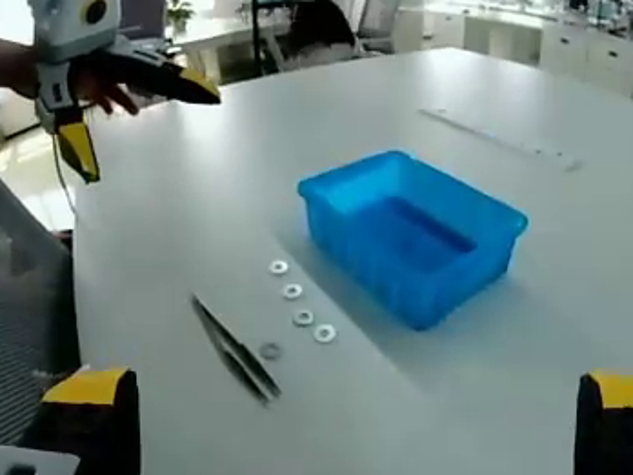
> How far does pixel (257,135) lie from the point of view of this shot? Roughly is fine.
Relative to the camera, pixel (257,135) sits at a depth of 585mm.
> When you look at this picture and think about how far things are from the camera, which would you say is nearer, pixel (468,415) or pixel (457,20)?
Between pixel (457,20) and pixel (468,415), the nearer to the camera turns out to be pixel (468,415).
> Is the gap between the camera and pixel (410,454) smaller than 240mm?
Yep.
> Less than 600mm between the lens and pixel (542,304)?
Yep.
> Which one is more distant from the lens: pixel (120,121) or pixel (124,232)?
Between pixel (120,121) and pixel (124,232), the object deeper in the scene is pixel (120,121).
